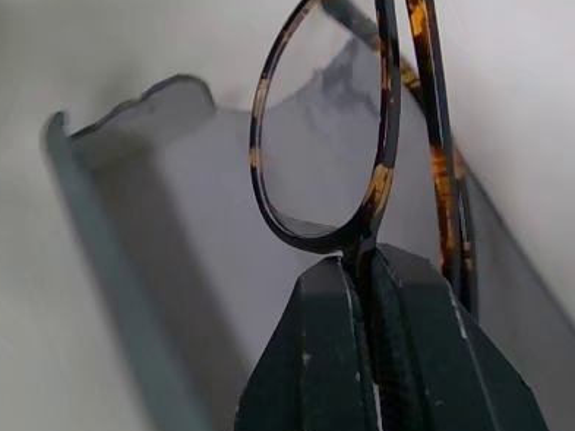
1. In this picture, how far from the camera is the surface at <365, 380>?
~0.065 metres.
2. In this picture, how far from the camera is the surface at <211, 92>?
~0.223 metres.
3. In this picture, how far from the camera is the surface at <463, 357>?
~0.065 metres.
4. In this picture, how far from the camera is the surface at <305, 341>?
~0.069 metres.
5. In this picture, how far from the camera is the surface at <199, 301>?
~0.186 metres.
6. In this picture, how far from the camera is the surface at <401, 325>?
~0.071 metres.
